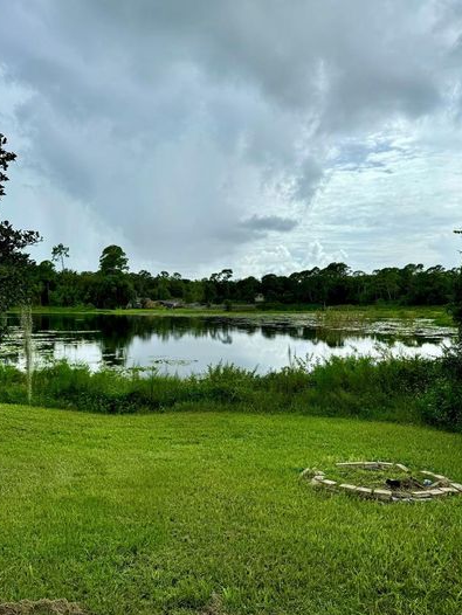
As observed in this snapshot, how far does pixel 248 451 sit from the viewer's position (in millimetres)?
6282

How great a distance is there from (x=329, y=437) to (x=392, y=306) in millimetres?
51746

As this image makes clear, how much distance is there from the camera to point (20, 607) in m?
2.55

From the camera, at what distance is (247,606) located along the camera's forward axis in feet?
8.61

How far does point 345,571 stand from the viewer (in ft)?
9.89

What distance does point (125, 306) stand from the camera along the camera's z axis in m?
68.7

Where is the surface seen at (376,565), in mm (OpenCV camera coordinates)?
(914, 1627, 3080)

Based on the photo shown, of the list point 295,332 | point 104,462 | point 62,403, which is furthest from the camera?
point 295,332

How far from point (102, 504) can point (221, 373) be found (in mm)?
6326

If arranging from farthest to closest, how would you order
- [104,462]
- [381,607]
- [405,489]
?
[104,462], [405,489], [381,607]

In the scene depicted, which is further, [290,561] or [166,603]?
[290,561]

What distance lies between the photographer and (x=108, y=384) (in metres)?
10.2

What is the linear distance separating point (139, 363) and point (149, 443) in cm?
1058

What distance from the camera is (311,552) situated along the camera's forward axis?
3253mm

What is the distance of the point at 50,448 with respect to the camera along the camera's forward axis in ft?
20.6

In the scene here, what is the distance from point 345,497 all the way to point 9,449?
416 cm

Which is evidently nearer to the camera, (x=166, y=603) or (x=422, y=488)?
(x=166, y=603)

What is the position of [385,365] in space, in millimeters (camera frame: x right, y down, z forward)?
(3138, 1185, 10026)

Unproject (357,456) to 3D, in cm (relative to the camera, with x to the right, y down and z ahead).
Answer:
(153, 181, 593)

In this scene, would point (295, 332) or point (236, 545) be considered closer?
point (236, 545)

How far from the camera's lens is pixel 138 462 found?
5689mm

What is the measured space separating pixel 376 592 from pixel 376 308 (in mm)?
55590

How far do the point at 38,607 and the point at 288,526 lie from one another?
1820 mm
